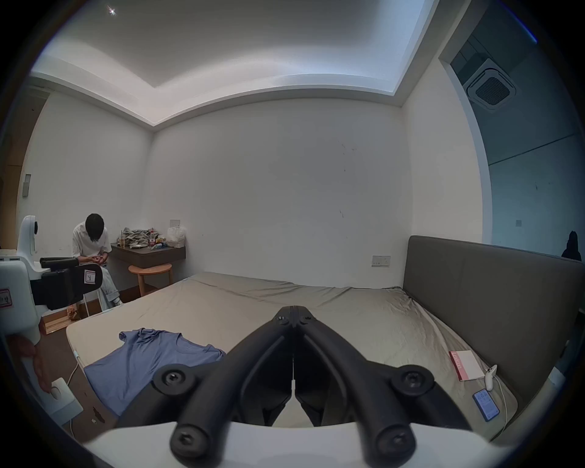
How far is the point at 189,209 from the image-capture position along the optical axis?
167.3 centimetres

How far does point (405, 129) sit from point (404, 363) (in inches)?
76.58

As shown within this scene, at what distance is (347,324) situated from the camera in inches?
34.11

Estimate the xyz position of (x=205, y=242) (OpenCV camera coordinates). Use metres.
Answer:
(-0.905, 0.079, 1.657)

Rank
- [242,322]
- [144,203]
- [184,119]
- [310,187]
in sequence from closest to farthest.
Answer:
[242,322] < [310,187] < [184,119] < [144,203]

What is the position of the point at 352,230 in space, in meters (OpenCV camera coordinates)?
(0.516, -0.037, 1.441)

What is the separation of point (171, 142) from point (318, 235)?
2.19 m

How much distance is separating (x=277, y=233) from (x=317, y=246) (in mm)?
377

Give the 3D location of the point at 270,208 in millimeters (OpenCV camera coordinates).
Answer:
(-199, -238, 1535)

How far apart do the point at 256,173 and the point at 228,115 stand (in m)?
0.86

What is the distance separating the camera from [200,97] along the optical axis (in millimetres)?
1500

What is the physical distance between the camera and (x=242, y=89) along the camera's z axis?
143.4 cm

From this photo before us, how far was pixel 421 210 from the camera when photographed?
1.20 m

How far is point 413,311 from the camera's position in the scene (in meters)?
0.92

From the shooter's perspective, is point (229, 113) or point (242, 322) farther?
point (229, 113)

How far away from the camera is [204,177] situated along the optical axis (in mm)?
1629

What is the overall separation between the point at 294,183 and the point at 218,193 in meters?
0.77

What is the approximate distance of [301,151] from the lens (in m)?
1.48

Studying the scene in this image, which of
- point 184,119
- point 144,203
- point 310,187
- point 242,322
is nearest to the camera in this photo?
point 242,322

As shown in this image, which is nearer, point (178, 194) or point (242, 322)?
point (242, 322)

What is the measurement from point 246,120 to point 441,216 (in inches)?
77.95

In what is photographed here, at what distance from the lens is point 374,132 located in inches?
53.89
